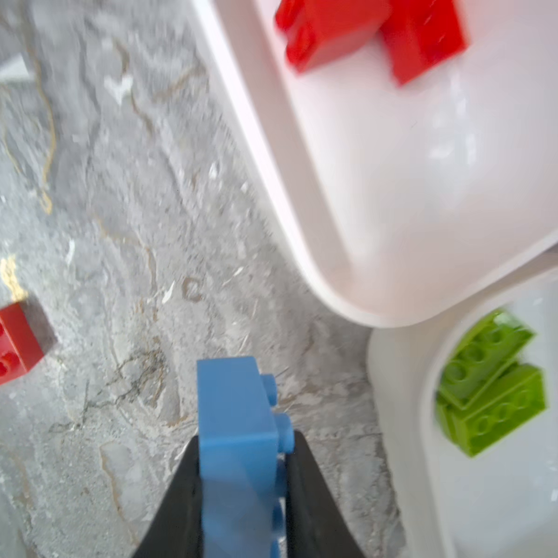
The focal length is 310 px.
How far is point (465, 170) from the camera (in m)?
0.195
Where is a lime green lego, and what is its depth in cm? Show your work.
Position in the image: (488, 349)
Opposite edges: (442, 396), (517, 319)
Span in the image = sqrt((517 - 442)^2 + (396 - 319)^2) = 107 px
Real span: about 6.4 cm
Depth = focal length * real span / span in the image = 310 * 6.4 / 107 = 18.5 cm
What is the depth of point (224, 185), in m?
0.175
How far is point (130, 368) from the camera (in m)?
0.178
